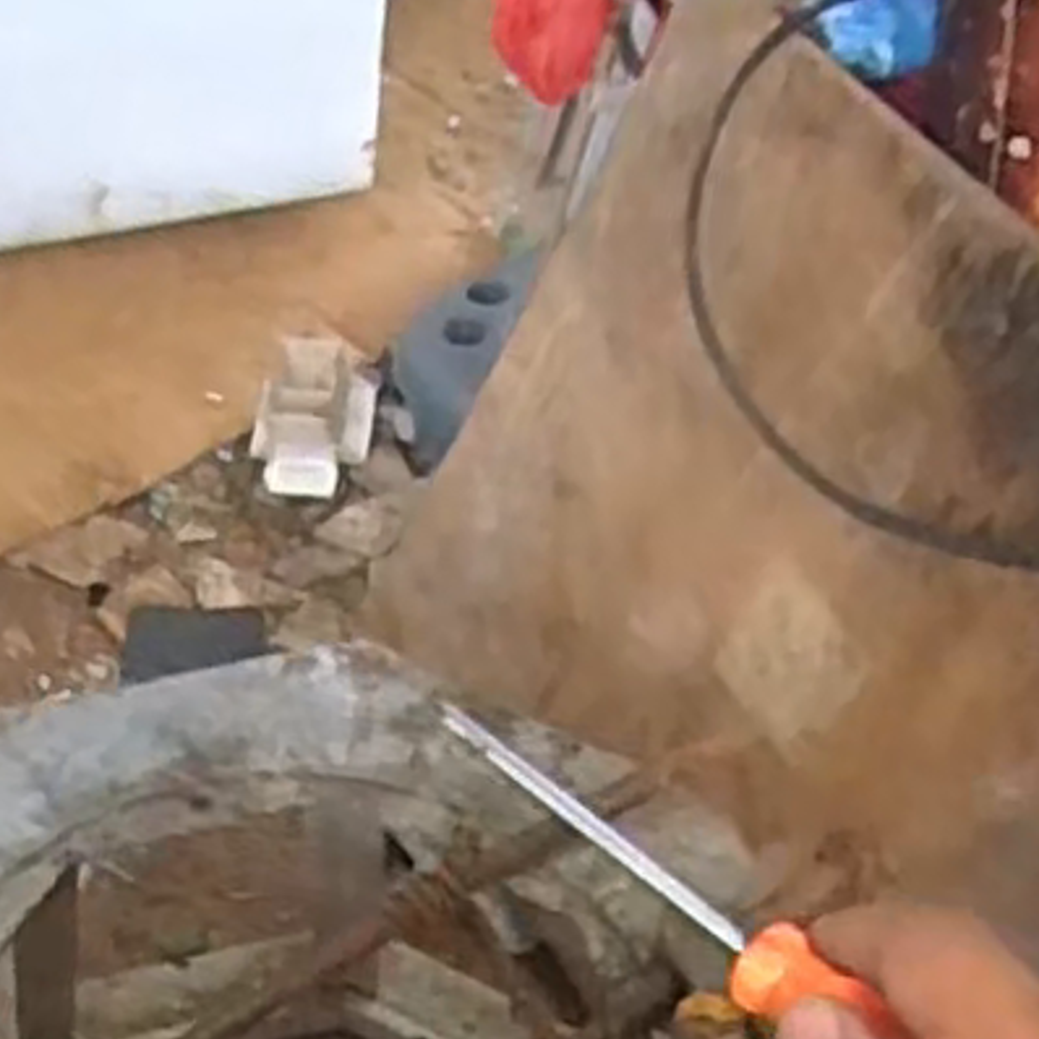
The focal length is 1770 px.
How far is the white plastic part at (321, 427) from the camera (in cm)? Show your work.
Edge pixels: (313, 335), (313, 499)
Real size ≈ 12.4 cm
Apparent size = 499 - 335 = 164 px
Depth = focal length · real size / apparent size = 1770 · 12.4 / 164 = 133.8 cm
